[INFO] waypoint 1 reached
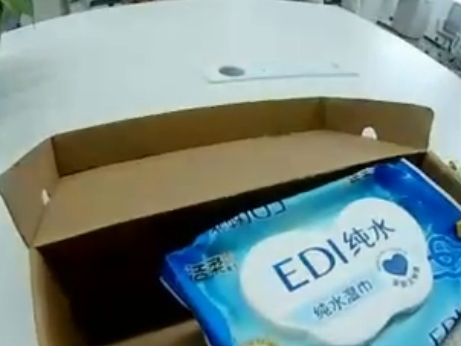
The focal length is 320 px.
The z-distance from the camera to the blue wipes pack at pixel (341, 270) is 5.7 inches.
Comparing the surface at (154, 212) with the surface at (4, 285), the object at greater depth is the surface at (4, 285).
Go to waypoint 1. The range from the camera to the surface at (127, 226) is 6.2 inches.
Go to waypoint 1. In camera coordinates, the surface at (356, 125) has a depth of 12.6 inches.
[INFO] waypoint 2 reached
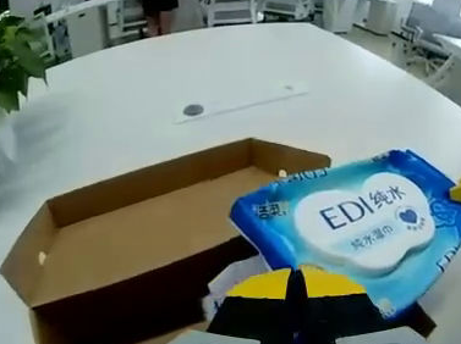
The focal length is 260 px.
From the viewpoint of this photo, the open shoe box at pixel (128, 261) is 7.7 inches away.
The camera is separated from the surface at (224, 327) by 2.7 inches.
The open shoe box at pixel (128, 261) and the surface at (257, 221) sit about 4.8 inches from each other.
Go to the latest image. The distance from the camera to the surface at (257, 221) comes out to 5.9 inches.
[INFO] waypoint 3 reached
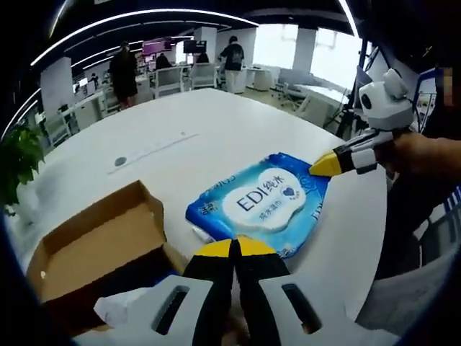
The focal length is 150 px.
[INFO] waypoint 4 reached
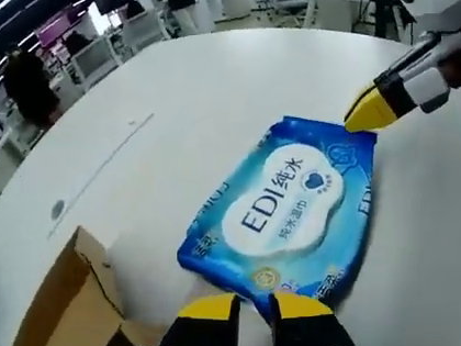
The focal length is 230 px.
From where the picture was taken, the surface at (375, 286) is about 5.3 inches away.
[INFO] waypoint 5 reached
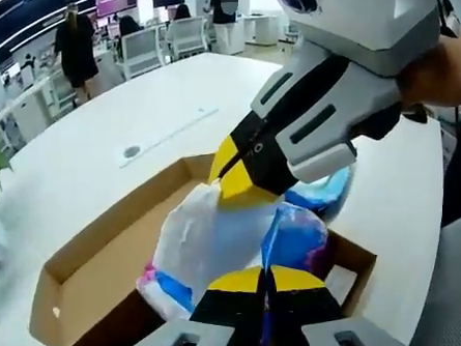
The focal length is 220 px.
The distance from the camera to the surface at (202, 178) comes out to 13.4 inches.
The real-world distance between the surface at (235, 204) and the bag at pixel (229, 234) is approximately 0.7 inches.
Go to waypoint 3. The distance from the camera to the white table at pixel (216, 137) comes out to 16.9 inches.
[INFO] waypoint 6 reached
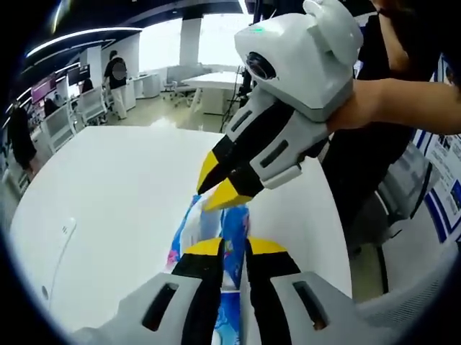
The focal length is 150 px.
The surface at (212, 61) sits 136.6 inches from the camera.
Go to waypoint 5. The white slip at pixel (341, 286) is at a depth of 6.5 inches.
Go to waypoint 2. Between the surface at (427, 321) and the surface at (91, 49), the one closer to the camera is the surface at (427, 321).
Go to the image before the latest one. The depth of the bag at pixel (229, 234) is 5.1 inches.
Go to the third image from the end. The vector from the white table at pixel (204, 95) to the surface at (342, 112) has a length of 9.0 inches.
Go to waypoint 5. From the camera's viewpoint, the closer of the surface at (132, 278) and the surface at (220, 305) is the surface at (220, 305).
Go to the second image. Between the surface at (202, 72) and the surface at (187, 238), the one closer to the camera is the surface at (187, 238).
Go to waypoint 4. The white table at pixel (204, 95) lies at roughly 15.1 inches from the camera.
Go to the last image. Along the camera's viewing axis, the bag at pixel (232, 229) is 7.4 inches out.
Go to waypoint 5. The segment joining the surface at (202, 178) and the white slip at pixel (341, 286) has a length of 9.8 inches.
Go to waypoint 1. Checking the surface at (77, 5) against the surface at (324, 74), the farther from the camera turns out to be the surface at (77, 5).
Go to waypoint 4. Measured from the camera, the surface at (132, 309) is 7.0 inches away.
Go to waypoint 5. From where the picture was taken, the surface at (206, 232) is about 4.8 inches away.
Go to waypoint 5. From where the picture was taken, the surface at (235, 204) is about 5.1 inches away.
